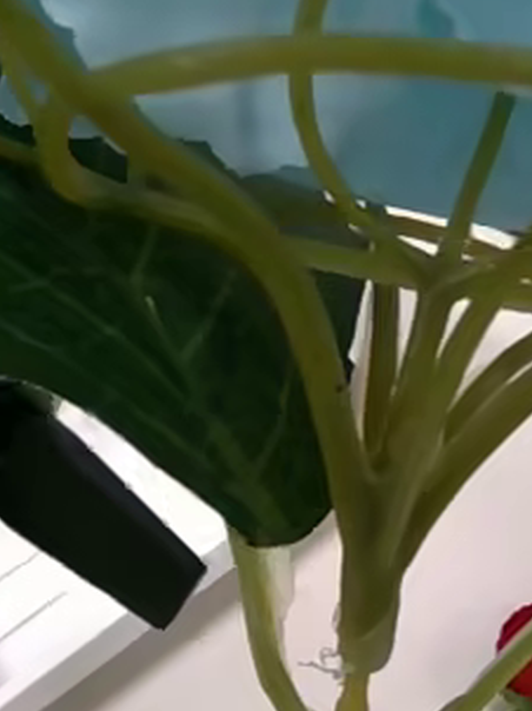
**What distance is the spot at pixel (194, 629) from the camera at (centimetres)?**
about 52.9 centimetres

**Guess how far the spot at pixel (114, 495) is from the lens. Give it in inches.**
about 9.0 inches

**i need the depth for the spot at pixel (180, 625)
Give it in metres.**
about 0.535 metres

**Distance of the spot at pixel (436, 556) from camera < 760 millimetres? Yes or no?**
yes

